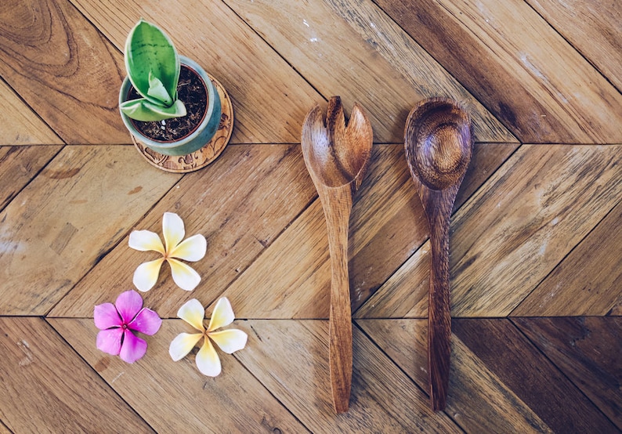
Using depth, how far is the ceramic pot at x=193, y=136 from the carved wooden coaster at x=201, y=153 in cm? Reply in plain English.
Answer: That's roughly 5.6 centimeters.
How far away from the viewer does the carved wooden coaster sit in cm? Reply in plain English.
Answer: I'd estimate 47.4 centimeters.
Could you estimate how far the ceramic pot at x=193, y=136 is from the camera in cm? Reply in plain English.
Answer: Approximately 41.9 centimeters.
